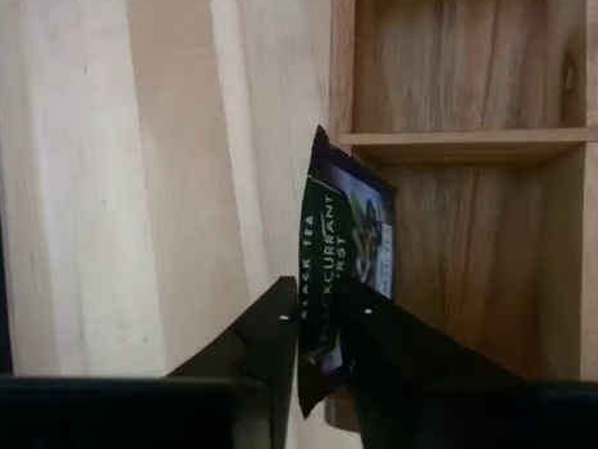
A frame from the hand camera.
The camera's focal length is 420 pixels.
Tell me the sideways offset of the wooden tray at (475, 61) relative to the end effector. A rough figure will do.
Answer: Right: 6 centimetres
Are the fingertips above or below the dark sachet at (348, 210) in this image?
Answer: Below
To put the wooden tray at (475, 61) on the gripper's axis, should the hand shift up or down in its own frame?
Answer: Up
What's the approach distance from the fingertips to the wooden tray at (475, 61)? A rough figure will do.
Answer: 8 centimetres
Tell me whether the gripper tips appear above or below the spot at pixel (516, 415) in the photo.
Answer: Above
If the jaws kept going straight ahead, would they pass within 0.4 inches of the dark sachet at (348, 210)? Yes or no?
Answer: No
